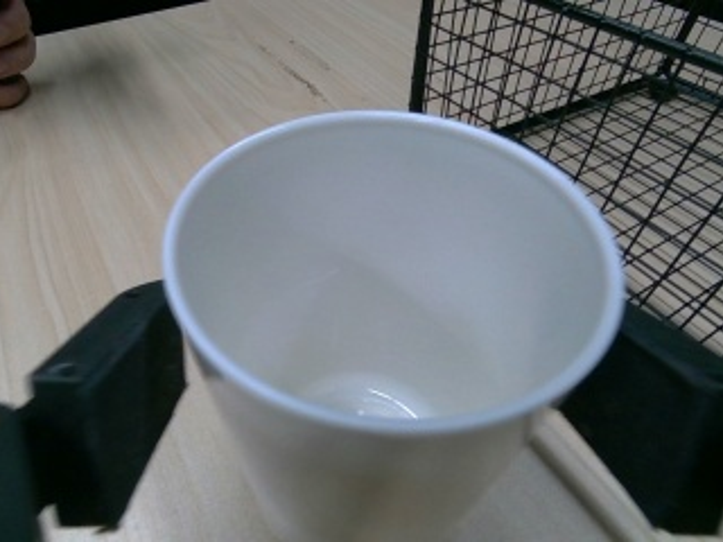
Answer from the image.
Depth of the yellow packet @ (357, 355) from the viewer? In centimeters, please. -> Yellow packet not visible
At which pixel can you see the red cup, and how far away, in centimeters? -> No red cup in this image
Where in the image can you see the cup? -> (392, 328)
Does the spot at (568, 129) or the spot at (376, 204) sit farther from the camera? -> spot at (568, 129)
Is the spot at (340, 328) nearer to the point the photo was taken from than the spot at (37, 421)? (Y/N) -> N
